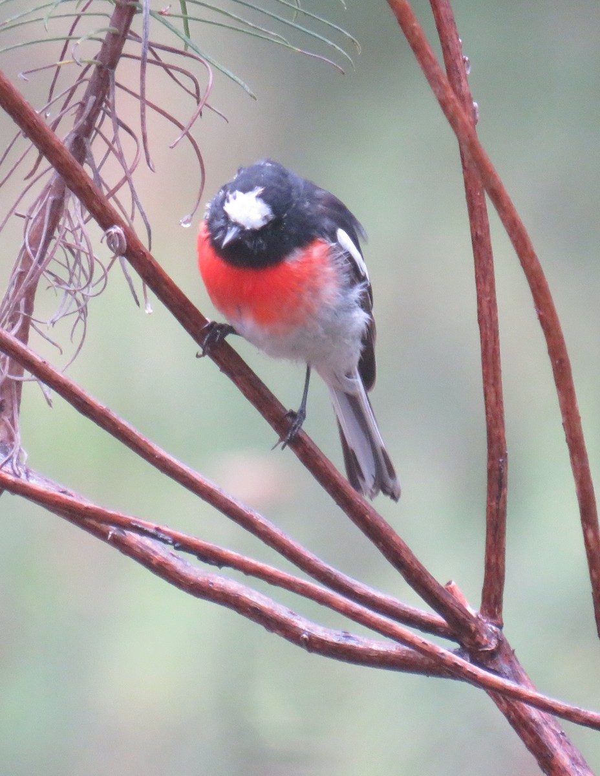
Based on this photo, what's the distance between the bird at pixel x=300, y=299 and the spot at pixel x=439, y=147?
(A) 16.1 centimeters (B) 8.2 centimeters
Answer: A
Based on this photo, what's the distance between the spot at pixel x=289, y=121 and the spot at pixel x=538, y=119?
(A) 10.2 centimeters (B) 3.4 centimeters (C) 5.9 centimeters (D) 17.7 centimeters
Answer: A
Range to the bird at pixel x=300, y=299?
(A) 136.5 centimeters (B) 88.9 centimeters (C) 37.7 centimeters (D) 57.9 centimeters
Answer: C
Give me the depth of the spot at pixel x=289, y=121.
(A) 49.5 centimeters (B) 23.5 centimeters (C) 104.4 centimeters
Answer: A
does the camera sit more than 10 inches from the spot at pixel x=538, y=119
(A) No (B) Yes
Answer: B
